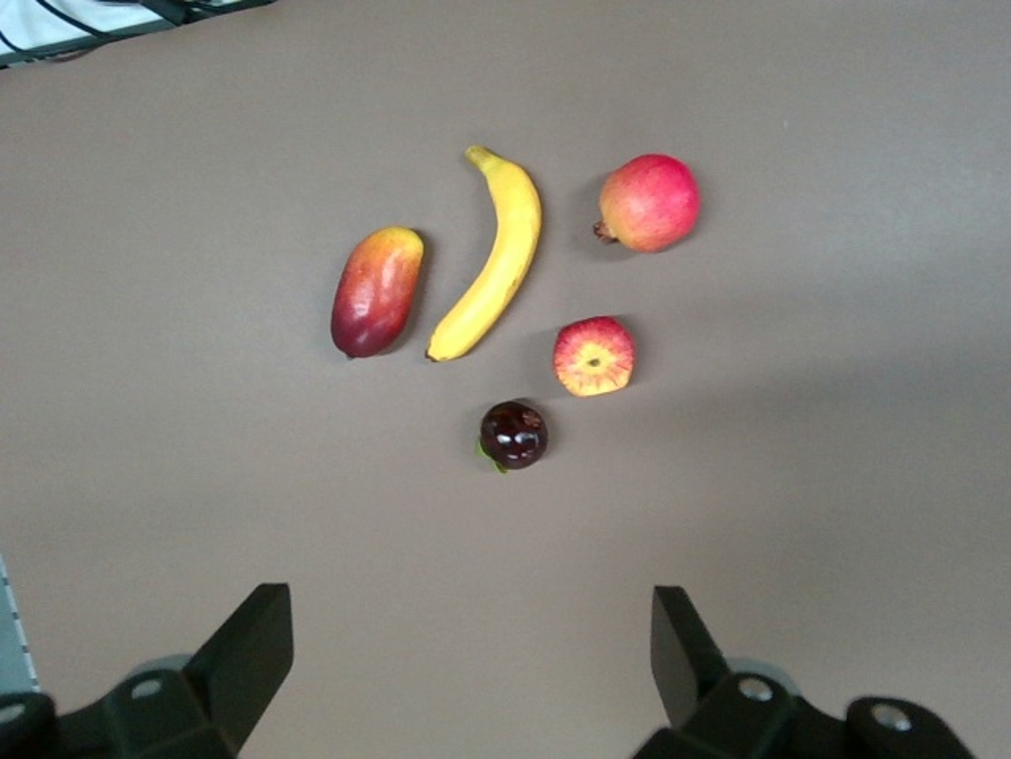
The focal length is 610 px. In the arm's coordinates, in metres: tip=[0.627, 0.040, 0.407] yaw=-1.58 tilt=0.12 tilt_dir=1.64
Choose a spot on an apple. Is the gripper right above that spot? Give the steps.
Apple: at (594, 356)
Going straight down, the gripper lands at: (552, 409)
Error right in the image ≈ 0.039 m
Error up in the image ≈ 0.052 m
Image right, in the arm's axes = (cos(yaw), sin(yaw)) = (cos(-1.58), sin(-1.58)) = (-0.009, -1.000)
Image up, in the arm's axes = (-sin(yaw), cos(yaw)) = (1.000, -0.009)
Move = error right × image right + error up × image up = 0.039 × (-0.009, -1.000) + 0.052 × (1.000, -0.009) = (0.052, -0.039) m
New position = tip + move = (0.627, 0.040) + (0.052, -0.039) = (0.679, 0.001) m
Length of the move = √(0.052² + (-0.039)²) = 0.065 m
Lined up (within 0.02 m)? 0.065 ≥ 0.02, so no
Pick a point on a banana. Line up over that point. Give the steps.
Banana: at (493, 253)
Going straight down, the gripper lands at: (552, 409)
Error right in the image ≈ -0.046 m
Error up in the image ≈ 0.141 m
Image right, in the arm's axes = (cos(yaw), sin(yaw)) = (cos(-1.58), sin(-1.58)) = (-0.009, -1.000)
Image up, in the arm's axes = (-sin(yaw), cos(yaw)) = (1.000, -0.009)
Move = error right × image right + error up × image up = -0.046 × (-0.009, -1.000) + 0.141 × (1.000, -0.009) = (0.141, 0.045) m
New position = tip + move = (0.627, 0.040) + (0.141, 0.045) = (0.768, 0.085) m
Length of the move = √(0.141² + 0.045²) = 0.148 m
Already lined up (within 0.02 m)? 0.148 ≥ 0.02, so no
